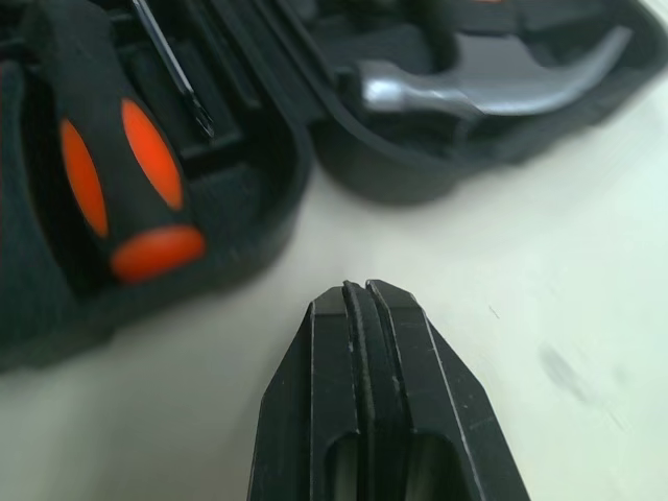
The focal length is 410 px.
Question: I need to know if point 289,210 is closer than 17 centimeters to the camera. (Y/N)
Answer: Y

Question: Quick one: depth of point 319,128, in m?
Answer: ~0.114 meters

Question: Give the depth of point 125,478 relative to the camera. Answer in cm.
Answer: ~9.2 centimeters

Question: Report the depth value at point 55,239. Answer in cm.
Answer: ~9.6 centimeters

